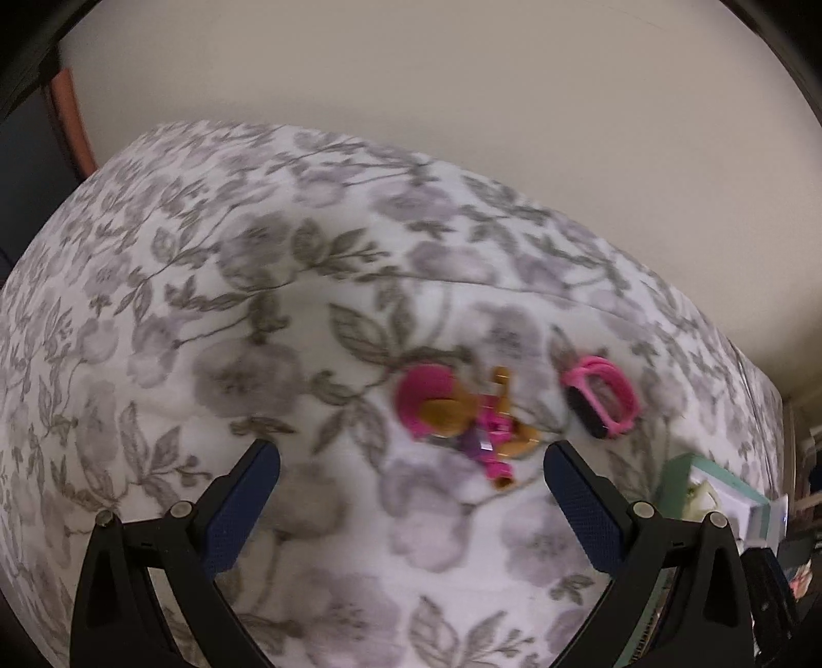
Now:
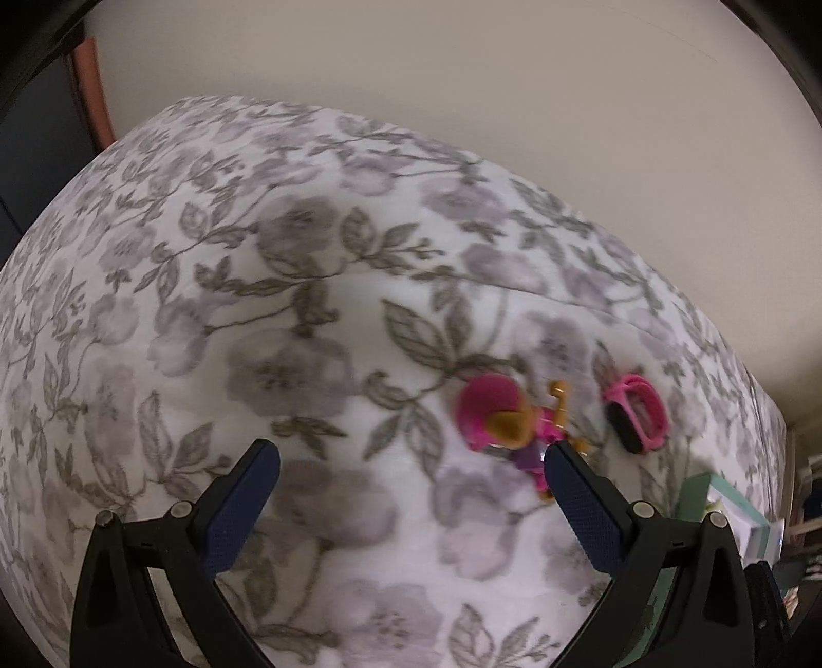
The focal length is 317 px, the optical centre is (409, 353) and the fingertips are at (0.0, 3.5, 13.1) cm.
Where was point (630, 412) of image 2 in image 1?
[589, 396]
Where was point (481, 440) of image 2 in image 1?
[421, 430]
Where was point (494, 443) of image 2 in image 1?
[434, 433]
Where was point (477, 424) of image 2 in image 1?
[413, 415]
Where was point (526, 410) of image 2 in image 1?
[465, 398]
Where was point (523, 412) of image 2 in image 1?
[460, 400]
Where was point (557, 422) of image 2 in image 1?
[500, 408]
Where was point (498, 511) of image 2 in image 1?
[448, 501]
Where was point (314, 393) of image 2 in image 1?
[267, 394]
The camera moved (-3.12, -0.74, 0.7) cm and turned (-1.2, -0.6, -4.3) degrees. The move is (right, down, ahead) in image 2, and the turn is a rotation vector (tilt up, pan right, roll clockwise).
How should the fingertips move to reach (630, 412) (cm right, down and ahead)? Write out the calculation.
Match in image 1: (589, 396)
Lens distortion: too large to triangulate
Depth by eye ≈ 16.8 cm
Right of the camera ≈ 14.4 cm
Down from the camera ≈ 3.9 cm
Offset = (right, down, depth) - fingertips = (14.4, 3.9, 16.8) - (0.0, 3.5, 13.1) = (14.4, 0.4, 3.7) cm
If I closed now, would that point be between the fingertips? no
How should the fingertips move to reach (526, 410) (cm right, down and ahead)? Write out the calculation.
Match in image 1: (465, 398)
Lens distortion: too large to triangulate
Depth by eye ≈ 14.4 cm
Right of the camera ≈ 5.7 cm
Down from the camera ≈ 2.7 cm
Offset = (right, down, depth) - fingertips = (5.7, 2.7, 14.4) - (0.0, 3.5, 13.1) = (5.7, -0.8, 1.3) cm
If I closed now, would that point be between the fingertips? no
